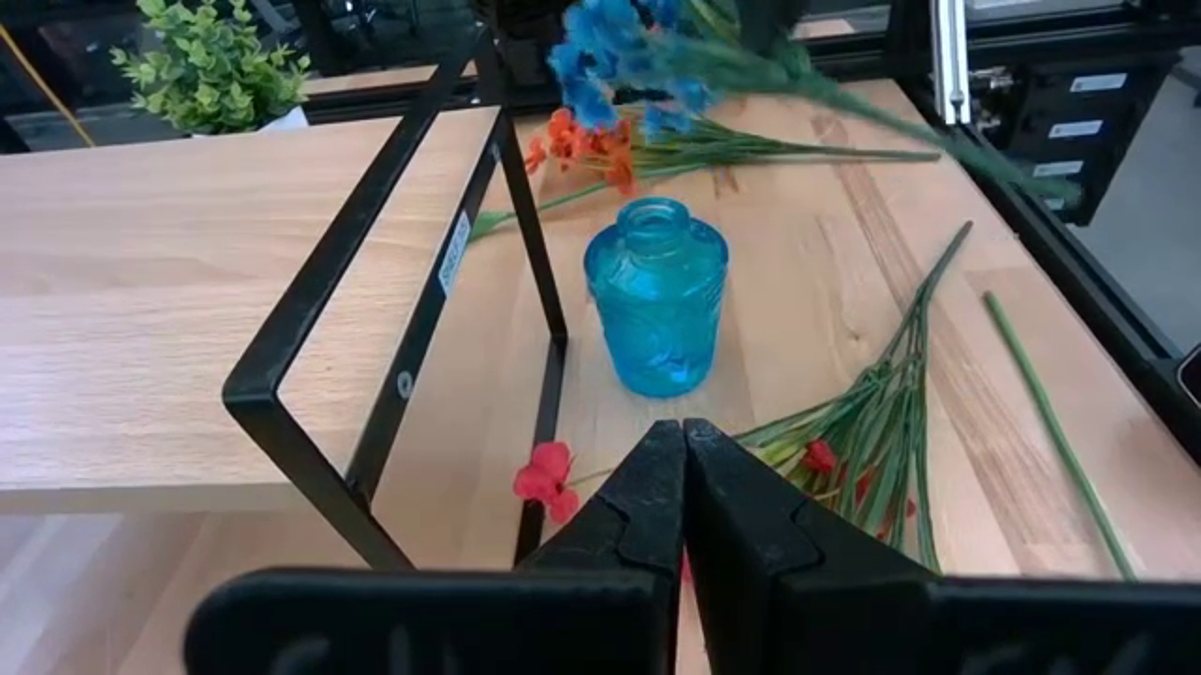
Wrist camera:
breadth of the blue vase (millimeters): 65
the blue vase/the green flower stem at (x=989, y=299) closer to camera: blue vase
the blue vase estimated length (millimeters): 105
